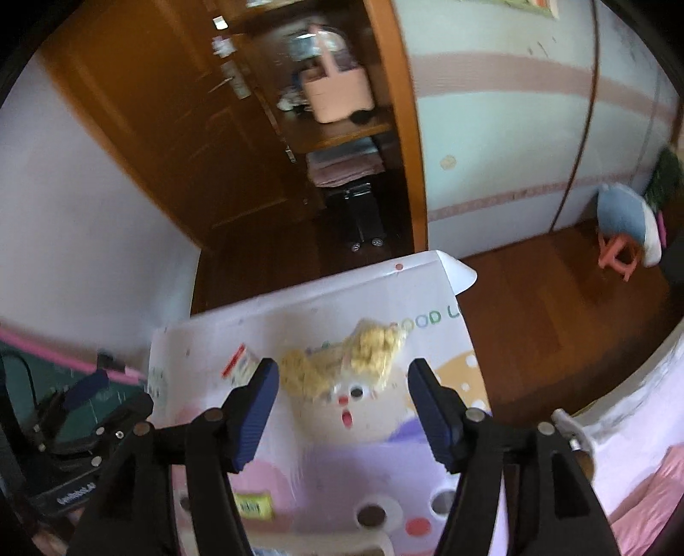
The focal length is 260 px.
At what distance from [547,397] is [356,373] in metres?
0.929

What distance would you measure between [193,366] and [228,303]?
97.7 centimetres

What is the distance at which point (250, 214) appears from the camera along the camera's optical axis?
138.7 cm

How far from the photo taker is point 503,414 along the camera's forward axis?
2.531ft

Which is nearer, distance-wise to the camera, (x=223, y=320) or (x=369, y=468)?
(x=369, y=468)

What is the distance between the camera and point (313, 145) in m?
0.619

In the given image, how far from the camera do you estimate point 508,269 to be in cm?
101.7

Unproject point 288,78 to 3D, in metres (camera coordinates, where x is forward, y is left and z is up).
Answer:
(0.799, 0.226, 0.906)

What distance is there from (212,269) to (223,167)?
0.680m

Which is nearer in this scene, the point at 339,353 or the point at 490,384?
the point at 339,353

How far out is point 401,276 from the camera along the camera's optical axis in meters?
0.404

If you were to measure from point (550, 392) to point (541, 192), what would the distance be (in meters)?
0.801

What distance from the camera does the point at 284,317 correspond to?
43.0cm

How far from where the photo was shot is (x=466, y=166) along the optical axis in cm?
66.3

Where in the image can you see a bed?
(641, 492)

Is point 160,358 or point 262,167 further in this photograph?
point 262,167

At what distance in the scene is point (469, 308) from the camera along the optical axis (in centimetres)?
100.3

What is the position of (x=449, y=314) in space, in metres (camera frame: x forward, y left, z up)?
(0.354, -0.154, -0.029)
